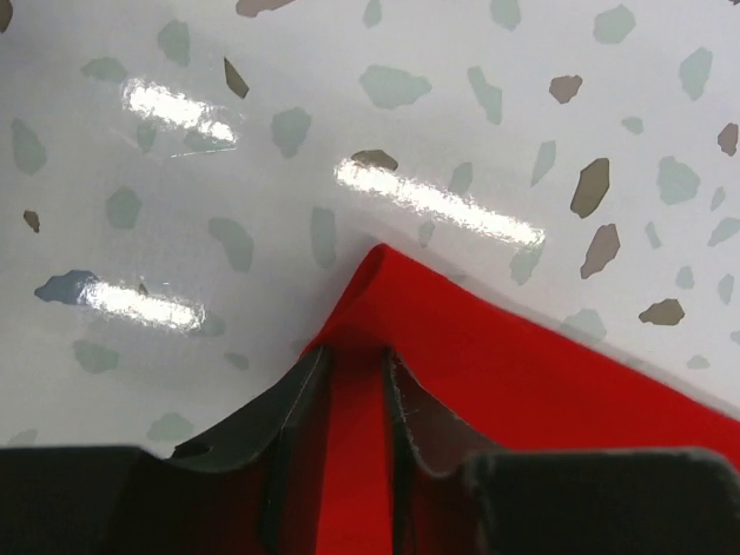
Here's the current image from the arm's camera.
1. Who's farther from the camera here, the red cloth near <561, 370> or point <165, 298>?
It would be the red cloth near <561, 370>.
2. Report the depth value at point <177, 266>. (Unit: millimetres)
Estimated at 139 millimetres.
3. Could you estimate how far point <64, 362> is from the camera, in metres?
Roughly 0.141 metres from the viewpoint.
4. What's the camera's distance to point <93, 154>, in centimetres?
Maybe 12.8 centimetres.
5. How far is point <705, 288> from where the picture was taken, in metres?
Depth: 0.172 metres.
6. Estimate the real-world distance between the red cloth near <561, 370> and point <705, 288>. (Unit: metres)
Somewhere around 0.067 metres.
